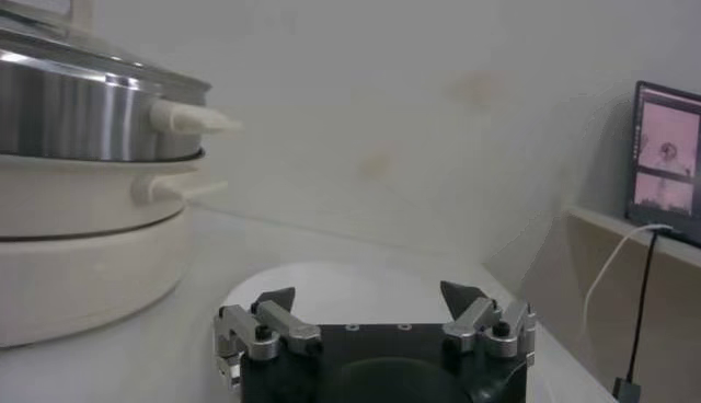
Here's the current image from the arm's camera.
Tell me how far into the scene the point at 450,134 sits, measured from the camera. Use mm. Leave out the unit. 704
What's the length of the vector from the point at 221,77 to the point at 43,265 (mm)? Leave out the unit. 477
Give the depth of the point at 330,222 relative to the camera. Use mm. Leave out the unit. 708
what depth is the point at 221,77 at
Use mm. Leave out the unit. 643
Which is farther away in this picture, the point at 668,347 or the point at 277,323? point at 668,347
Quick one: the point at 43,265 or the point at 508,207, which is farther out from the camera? point at 508,207
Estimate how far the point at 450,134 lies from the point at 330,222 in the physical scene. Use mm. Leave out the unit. 292
